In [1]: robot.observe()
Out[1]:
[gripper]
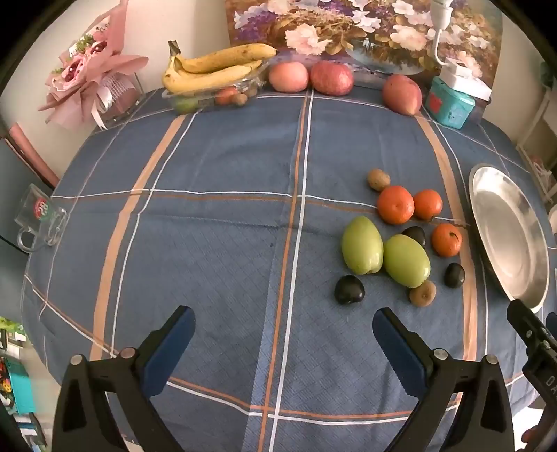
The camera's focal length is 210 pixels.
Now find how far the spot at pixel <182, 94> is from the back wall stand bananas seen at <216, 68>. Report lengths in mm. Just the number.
78

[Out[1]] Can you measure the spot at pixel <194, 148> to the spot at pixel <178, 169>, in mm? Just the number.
43

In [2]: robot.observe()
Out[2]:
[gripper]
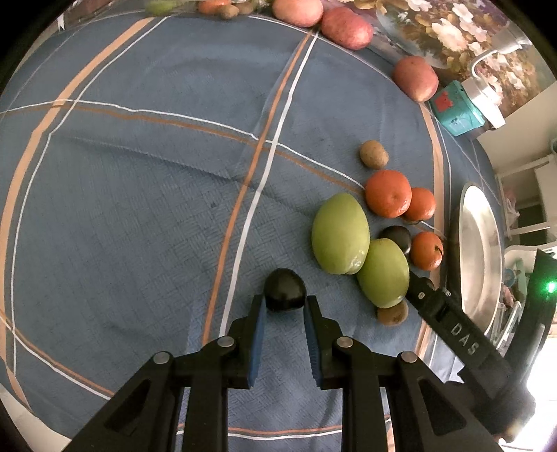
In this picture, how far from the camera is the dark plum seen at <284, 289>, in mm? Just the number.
122

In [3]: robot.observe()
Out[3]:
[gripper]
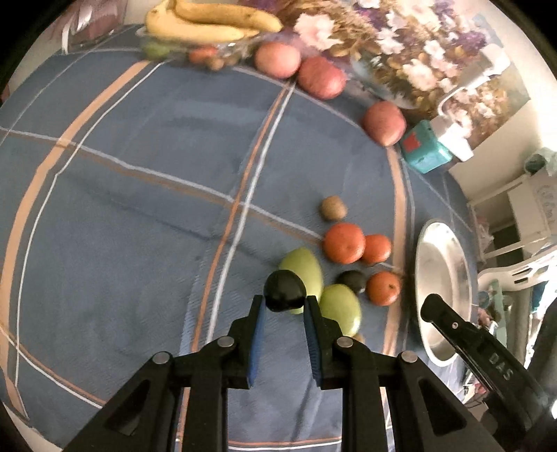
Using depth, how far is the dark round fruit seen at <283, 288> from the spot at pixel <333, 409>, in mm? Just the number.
160

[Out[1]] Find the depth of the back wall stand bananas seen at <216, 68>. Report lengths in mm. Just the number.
274

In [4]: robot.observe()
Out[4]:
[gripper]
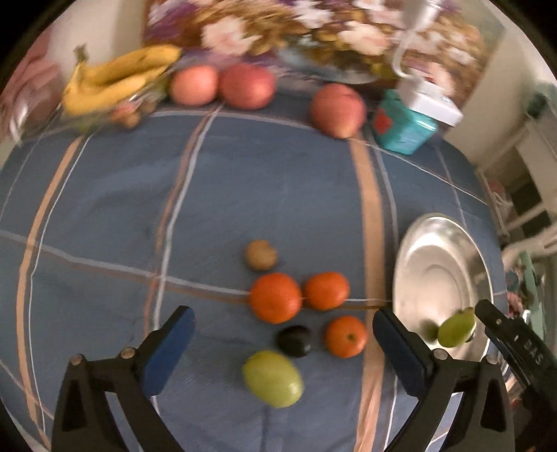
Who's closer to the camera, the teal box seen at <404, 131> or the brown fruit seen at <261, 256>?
brown fruit

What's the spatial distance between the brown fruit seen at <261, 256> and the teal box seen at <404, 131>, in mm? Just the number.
276

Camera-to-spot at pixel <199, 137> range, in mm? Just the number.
224

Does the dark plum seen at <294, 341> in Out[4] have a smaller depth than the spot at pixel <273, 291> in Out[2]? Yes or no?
no

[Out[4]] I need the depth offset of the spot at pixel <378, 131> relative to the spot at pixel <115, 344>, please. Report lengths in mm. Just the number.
155

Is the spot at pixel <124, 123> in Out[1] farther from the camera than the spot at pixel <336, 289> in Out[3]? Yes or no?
yes

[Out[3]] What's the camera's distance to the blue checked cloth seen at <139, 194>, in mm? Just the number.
154

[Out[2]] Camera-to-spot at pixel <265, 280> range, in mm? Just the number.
133

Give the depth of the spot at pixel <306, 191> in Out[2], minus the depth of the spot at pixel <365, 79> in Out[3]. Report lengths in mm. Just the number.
-139

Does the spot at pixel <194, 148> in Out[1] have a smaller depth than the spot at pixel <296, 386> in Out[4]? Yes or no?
no

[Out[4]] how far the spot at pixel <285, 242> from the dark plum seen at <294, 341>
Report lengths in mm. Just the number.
89

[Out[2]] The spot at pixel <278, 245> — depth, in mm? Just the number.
138

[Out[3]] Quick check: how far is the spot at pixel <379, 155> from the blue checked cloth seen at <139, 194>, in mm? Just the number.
336

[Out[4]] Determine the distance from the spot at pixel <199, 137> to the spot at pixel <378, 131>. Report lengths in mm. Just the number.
271

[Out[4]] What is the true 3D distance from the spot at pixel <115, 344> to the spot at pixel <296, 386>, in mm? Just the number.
162

